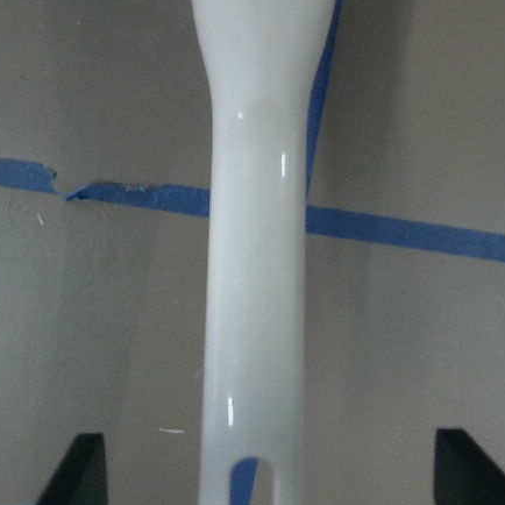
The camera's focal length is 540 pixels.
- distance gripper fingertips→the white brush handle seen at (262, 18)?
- The white brush handle seen at (262, 18) is 11.8 cm away.
